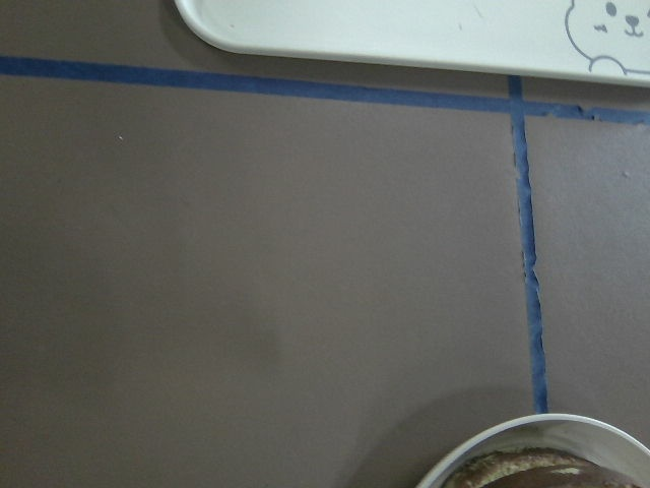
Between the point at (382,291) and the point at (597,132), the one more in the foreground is the point at (382,291).
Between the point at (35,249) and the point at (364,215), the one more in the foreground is the point at (35,249).
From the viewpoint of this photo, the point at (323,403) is 9.7 inches away.
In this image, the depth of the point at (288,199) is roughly 10.1 inches.
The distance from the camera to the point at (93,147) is 9.3 inches.
